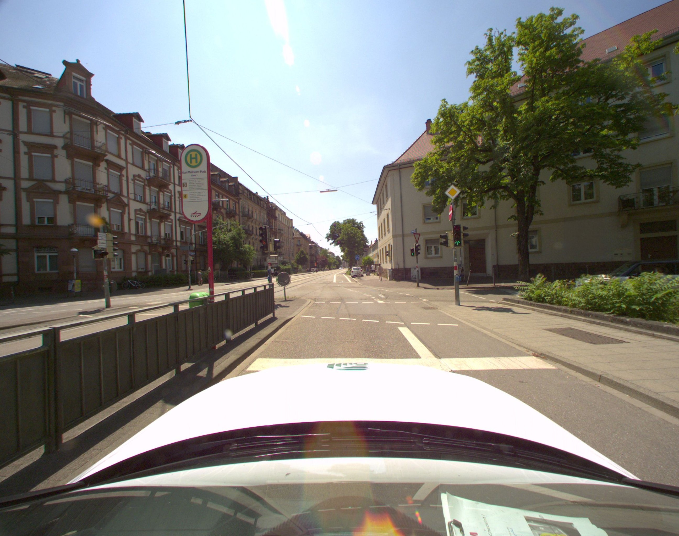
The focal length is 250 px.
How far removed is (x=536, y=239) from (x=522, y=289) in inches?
517

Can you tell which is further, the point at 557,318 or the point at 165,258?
the point at 165,258

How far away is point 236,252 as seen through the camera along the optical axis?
37119 mm

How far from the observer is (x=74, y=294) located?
18483 mm

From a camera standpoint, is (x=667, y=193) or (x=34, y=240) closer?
(x=667, y=193)

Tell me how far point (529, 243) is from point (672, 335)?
1291 cm

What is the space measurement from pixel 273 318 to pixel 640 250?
70.3 ft

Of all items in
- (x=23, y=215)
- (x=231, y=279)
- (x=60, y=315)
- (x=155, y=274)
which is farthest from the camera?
(x=231, y=279)

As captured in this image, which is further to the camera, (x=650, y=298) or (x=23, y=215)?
(x=23, y=215)

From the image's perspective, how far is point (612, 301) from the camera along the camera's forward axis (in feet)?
19.5

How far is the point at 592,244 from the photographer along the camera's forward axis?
1688 centimetres

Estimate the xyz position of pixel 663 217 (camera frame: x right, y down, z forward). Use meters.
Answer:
(18.26, -2.78, 14.54)

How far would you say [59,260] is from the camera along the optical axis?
20497mm

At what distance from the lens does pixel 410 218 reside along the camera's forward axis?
74.4 ft

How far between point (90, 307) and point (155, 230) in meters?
20.9

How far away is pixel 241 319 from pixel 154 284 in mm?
26273

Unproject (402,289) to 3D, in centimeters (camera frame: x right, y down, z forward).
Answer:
(385, 149, 1689)

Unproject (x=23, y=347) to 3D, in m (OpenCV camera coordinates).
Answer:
(-6.96, 1.73, 5.52)

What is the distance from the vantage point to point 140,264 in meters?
27.0

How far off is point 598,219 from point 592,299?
590 inches

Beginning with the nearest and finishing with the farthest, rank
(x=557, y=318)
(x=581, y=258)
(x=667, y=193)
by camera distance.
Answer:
(x=557, y=318), (x=667, y=193), (x=581, y=258)

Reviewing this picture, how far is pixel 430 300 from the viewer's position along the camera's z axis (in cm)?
1127

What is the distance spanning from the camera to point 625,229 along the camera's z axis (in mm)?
15566
